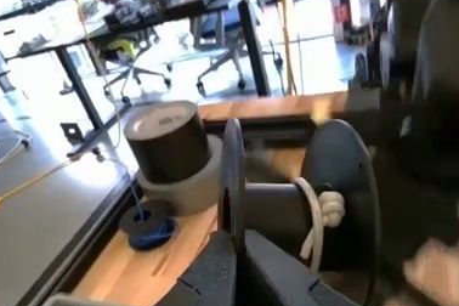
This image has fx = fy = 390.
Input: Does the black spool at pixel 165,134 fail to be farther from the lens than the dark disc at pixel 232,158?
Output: no
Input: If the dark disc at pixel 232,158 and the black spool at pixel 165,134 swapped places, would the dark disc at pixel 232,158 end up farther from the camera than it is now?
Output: yes
